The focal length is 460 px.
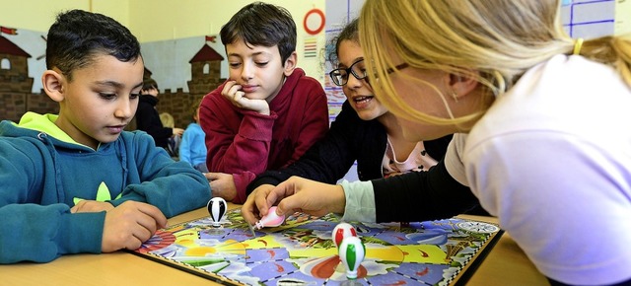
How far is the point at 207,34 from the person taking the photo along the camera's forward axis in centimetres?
300

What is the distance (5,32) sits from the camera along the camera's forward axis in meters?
2.85

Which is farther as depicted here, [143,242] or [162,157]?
[162,157]

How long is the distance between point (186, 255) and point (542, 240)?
1.41ft

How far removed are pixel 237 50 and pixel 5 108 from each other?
7.85ft

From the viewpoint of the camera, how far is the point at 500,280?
1.77ft

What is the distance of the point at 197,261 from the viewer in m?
0.58

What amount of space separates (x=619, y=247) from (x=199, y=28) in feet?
9.79

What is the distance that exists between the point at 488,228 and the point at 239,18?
2.62 feet

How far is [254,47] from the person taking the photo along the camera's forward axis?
1.17 m

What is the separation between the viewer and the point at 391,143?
1.15 m

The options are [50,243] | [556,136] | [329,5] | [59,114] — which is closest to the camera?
[556,136]

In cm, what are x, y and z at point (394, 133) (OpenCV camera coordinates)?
(20, -2, 115)

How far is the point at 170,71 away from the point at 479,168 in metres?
3.10

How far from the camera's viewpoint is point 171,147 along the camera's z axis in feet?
10.3

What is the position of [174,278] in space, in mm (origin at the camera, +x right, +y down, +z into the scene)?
(-163, 156, 529)

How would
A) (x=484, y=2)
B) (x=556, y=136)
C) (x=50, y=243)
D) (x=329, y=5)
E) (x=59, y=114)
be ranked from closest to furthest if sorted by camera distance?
1. (x=556, y=136)
2. (x=484, y=2)
3. (x=50, y=243)
4. (x=59, y=114)
5. (x=329, y=5)

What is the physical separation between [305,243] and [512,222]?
13.2 inches

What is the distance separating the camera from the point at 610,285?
1.24ft

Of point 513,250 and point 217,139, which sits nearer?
point 513,250

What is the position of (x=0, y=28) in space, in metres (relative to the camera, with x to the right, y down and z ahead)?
(-1.94, -0.71, 2.82)

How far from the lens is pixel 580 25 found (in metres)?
1.89

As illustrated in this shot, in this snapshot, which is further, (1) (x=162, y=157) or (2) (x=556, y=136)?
(1) (x=162, y=157)
